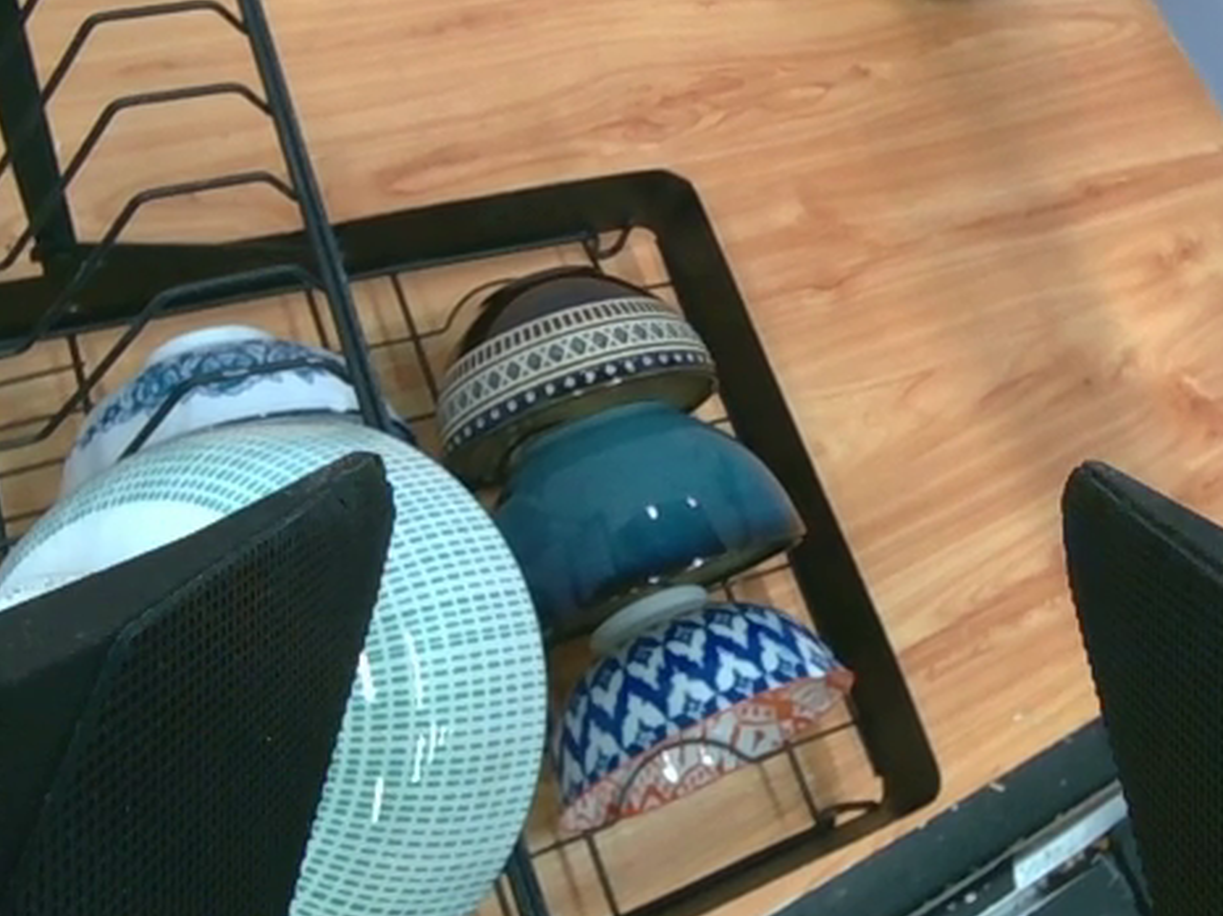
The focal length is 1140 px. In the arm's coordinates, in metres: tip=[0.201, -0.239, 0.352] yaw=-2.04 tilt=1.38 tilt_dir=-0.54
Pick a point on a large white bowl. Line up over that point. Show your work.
Large white bowl: at (439, 749)
Where the gripper would land: (415, 782)
Gap right in the image ≈ -0.024 m, ignoring height (the point only appears right of the landing spot because of the viewpoint)
Gap up in the image ≈ -0.026 m, ignoring height (the point only appears above the landing spot because of the viewpoint)
Image right, in the arm's axes = (cos(yaw), sin(yaw)) = (cos(-2.04), sin(-2.04)) = (-0.452, -0.892)
Image up, in the arm's axes = (-sin(yaw), cos(yaw)) = (0.892, -0.452)
Move = gap right * image right + gap up * image up = -0.024 * (-0.452, -0.892) + (-0.026) * (0.892, -0.452) = (-0.012, 0.033) m
New position = tip + move = (0.201, -0.239) + (-0.012, 0.033) = (0.189, -0.206) m
Length of the move = sqrt((-0.012)^2 + 0.033^2) = 0.035 m
Lined up already (within 0.02 m)? 0.035 >= 0.02, so no
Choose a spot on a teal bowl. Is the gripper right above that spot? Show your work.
Teal bowl: at (646, 507)
Where the gripper would land: (415, 782)
Gap right in the image ≈ 0.050 m
Gap up in the image ≈ 0.075 m
Image right, in the arm's axes = (cos(yaw), sin(yaw)) = (cos(-2.04), sin(-2.04)) = (-0.452, -0.892)
Image up, in the arm's axes = (-sin(yaw), cos(yaw)) = (0.892, -0.452)
Move = gap right * image right + gap up * image up = 0.050 * (-0.452, -0.892) + 0.075 * (0.892, -0.452) = (0.044, -0.079) m
New position = tip + move = (0.201, -0.239) + (0.044, -0.079) = (0.245, -0.318) m
Length of the move = sqrt(0.044^2 + (-0.079)^2) = 0.090 m
Lined up (within 0.02 m)? 0.090 >= 0.02, so no
